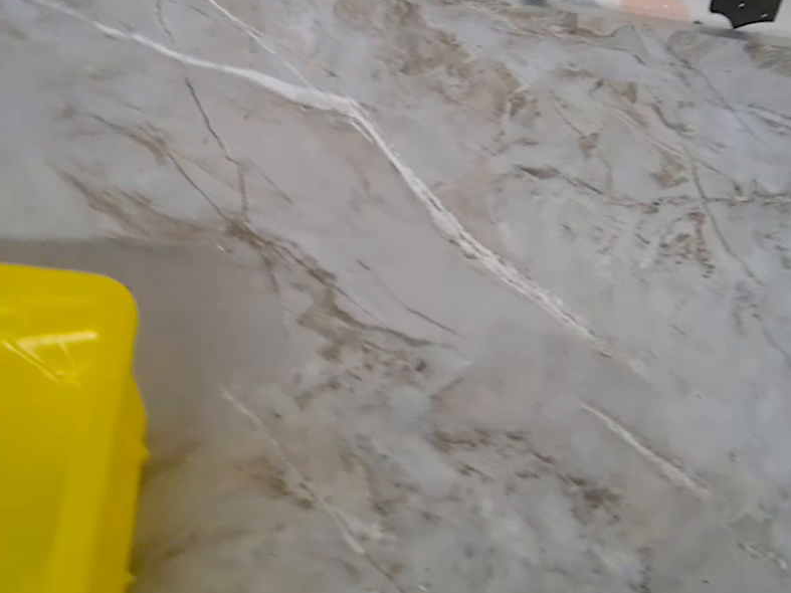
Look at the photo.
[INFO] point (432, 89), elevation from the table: 0.0 centimetres
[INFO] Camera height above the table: 27.0 centimetres
